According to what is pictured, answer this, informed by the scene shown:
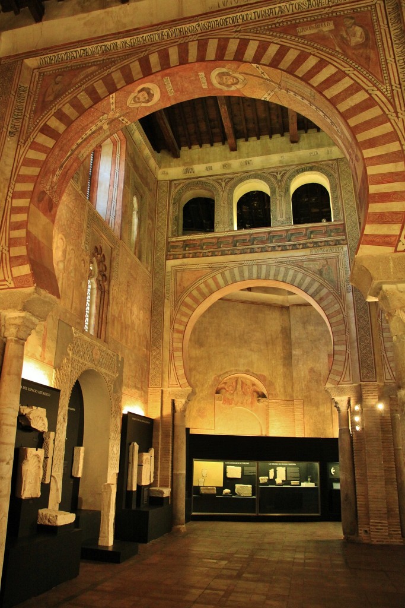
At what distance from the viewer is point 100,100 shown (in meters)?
6.12

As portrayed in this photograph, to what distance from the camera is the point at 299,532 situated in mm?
10922

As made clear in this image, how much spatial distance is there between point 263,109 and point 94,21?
20.6ft

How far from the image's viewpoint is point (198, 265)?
12.1 m

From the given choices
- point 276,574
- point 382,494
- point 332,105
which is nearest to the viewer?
point 332,105

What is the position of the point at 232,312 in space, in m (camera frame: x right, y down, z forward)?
(0.99, 0.27, 16.19)

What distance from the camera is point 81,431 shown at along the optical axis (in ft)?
29.9

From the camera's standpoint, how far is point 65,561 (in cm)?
602

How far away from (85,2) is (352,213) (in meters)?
7.43

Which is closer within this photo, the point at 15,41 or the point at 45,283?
the point at 45,283

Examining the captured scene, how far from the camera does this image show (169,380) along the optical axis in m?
11.4

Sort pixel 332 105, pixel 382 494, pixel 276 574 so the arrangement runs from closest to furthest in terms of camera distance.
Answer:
1. pixel 332 105
2. pixel 276 574
3. pixel 382 494

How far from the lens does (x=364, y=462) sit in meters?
9.87

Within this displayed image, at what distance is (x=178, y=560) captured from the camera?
24.8 feet

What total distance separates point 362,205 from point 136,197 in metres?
7.57

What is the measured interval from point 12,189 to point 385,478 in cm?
854

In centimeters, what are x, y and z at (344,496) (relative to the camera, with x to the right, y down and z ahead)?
(294, 396, 997)

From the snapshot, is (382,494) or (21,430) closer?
(21,430)

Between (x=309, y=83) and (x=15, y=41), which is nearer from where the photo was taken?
(x=309, y=83)

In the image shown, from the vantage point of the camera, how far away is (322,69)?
18.3 feet

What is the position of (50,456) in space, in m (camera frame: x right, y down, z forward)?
(-2.07, 2.08, 6.60)

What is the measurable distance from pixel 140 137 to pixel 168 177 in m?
1.59

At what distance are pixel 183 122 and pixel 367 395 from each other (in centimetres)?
800
